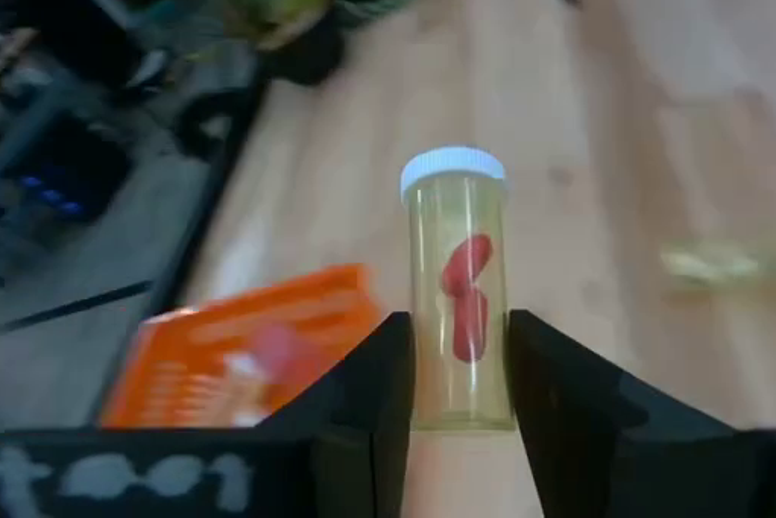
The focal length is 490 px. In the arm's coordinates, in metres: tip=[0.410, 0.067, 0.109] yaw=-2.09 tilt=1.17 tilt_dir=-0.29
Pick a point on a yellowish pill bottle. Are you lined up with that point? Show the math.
Yellowish pill bottle: at (459, 313)
Where the gripper would land if lowered vertically: (466, 335)
Offset right in the image ≈ 0.003 m
Offset up in the image ≈ -0.004 m
Image right, in the arm's axes = (cos(yaw), sin(yaw)) = (cos(-2.09), sin(-2.09)) = (-0.496, -0.868)
Image up, in the arm's axes = (-sin(yaw), cos(yaw)) = (0.868, -0.496)
Move = offset right × image right + offset up × image up = 0.003 × (-0.496, -0.868) + (-0.004) × (0.868, -0.496) = (-0.005, -0.001) m
New position = tip + move = (0.410, 0.067) + (-0.005, -0.001) = (0.405, 0.066) m
Length of the move = √((-0.005)² + (-0.001)²) = 0.005 m
Lined up (within 0.02 m)? 0.005 < 0.02, so yes
